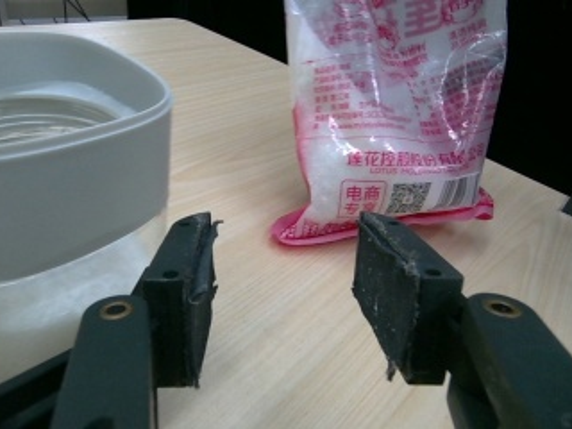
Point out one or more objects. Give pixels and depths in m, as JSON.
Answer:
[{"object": "jar", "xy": [11, 179], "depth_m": 0.079}, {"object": "bag", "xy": [395, 115], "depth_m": 0.237}]

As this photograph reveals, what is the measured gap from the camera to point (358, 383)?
0.170 meters

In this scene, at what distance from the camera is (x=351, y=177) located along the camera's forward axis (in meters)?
0.227

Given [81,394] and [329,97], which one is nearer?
[81,394]

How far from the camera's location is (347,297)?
0.208 metres

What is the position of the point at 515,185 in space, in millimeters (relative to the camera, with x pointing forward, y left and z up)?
(362, -205, 26)

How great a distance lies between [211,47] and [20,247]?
0.461m

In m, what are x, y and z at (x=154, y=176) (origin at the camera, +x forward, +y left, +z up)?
(0.112, 0.039, 0.011)

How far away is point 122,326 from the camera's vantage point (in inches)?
2.47

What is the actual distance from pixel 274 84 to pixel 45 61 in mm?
326

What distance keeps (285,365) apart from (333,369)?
0.072 feet

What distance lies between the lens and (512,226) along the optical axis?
0.304 metres

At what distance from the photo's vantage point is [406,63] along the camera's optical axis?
237 mm

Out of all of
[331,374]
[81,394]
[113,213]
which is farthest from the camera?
[331,374]

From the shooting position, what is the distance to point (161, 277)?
0.235ft

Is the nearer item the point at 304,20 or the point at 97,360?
the point at 97,360

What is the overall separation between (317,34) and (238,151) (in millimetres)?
110

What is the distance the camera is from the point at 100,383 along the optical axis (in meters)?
0.051
